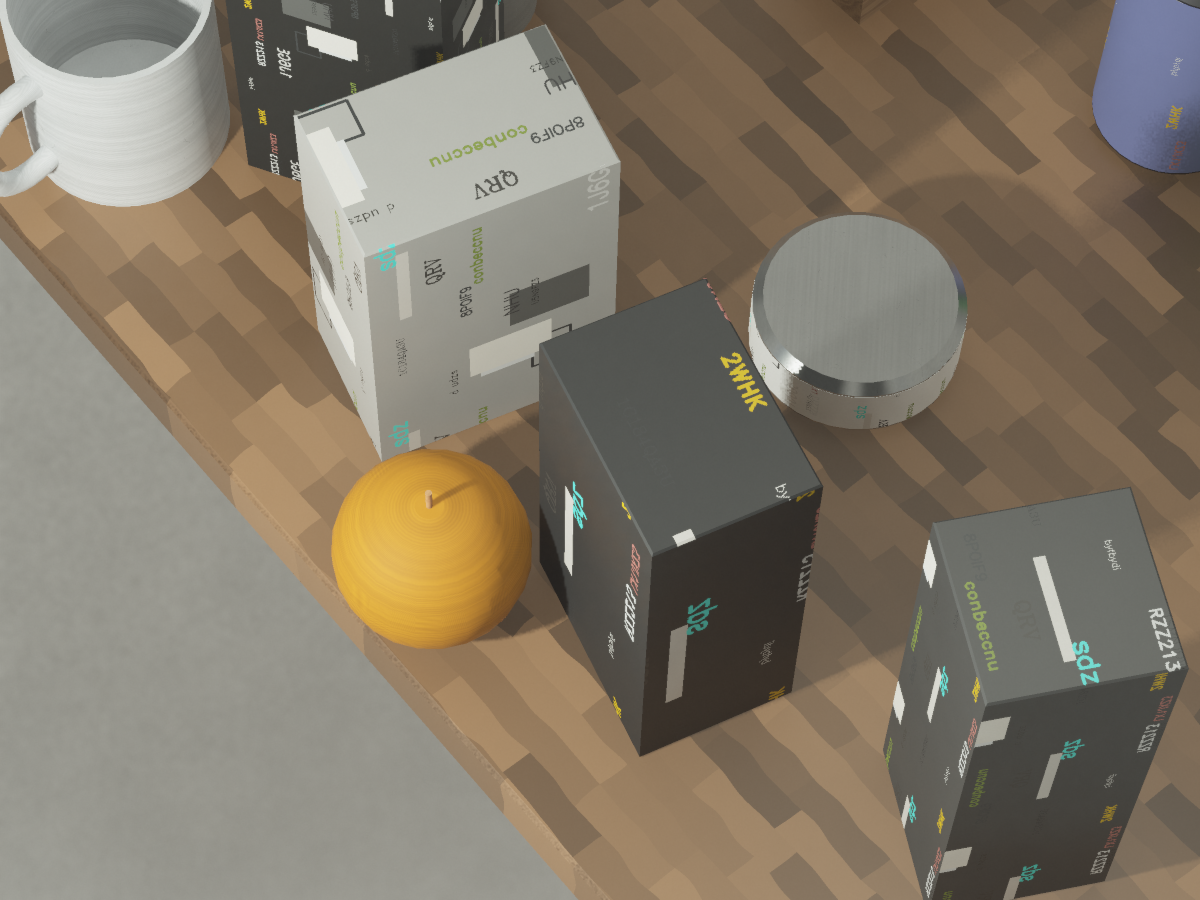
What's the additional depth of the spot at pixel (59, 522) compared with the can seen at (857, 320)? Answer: 0.88m
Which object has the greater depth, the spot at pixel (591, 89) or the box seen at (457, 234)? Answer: the spot at pixel (591, 89)
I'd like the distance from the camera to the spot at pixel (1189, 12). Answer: 1.31m
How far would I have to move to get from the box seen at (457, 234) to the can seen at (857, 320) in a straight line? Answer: 0.19m
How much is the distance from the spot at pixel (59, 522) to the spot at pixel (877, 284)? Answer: 0.99m
